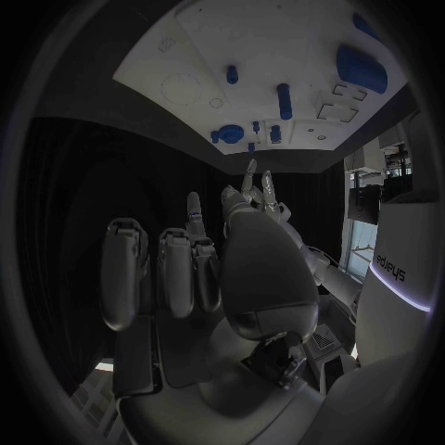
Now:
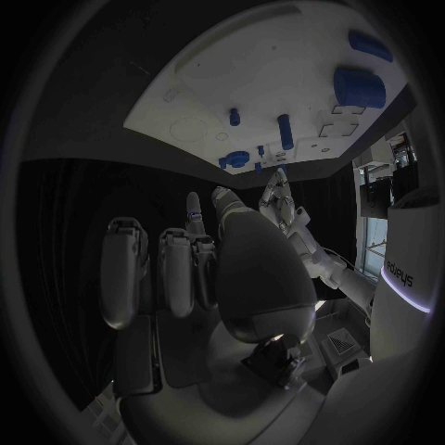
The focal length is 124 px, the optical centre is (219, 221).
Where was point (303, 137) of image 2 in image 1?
[301, 119]
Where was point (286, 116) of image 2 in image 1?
[287, 86]
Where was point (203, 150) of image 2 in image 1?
[195, 118]
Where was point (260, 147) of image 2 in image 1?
[255, 123]
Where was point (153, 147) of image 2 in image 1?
[142, 109]
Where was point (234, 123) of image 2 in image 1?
[231, 81]
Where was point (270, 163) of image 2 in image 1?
[264, 145]
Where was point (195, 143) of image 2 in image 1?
[187, 107]
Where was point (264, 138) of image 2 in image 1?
[261, 112]
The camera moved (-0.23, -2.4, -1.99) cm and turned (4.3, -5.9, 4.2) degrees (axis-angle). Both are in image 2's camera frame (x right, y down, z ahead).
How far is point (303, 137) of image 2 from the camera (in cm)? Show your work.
In image 1: (301, 119)
Lens distortion: too large to triangulate
Depth ≈ 20.4 cm
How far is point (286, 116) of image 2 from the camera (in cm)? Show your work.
In image 1: (287, 86)
Lens distortion: too large to triangulate
Depth ≈ 13.2 cm
